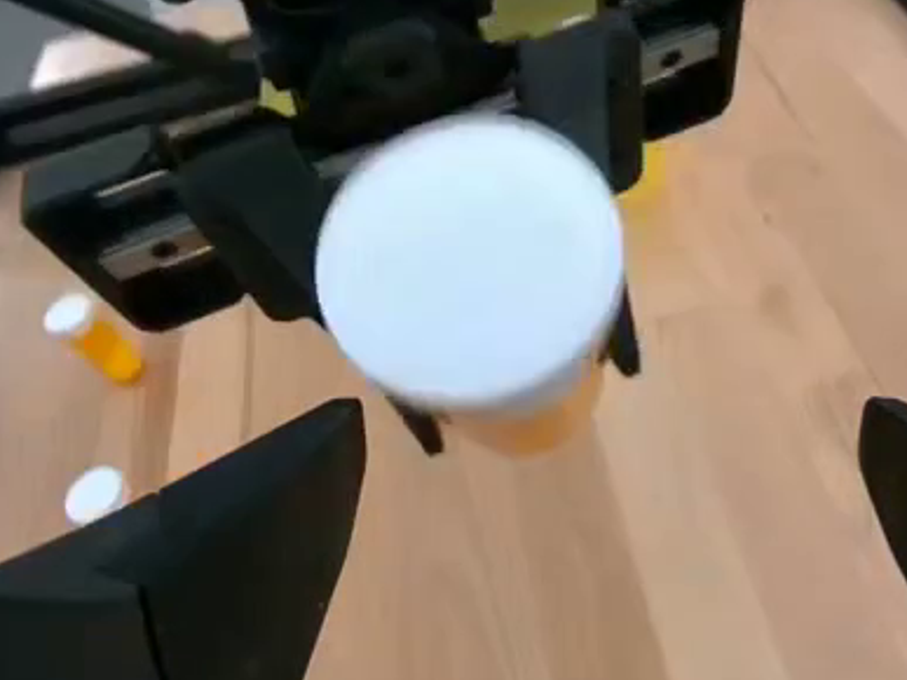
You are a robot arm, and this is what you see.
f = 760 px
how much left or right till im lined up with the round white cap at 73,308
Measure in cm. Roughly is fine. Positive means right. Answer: -27
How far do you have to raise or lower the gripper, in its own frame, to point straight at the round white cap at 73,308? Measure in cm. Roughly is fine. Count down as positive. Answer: 10
